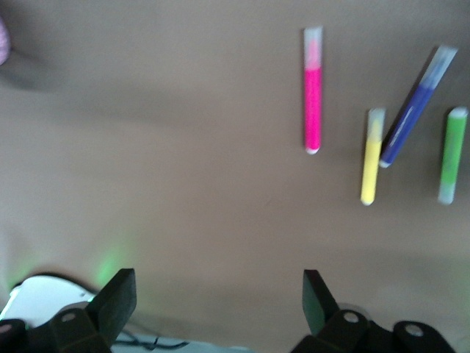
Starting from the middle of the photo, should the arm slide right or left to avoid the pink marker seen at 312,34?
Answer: Left
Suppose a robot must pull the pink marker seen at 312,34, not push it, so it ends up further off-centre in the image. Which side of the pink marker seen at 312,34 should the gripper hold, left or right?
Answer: Right
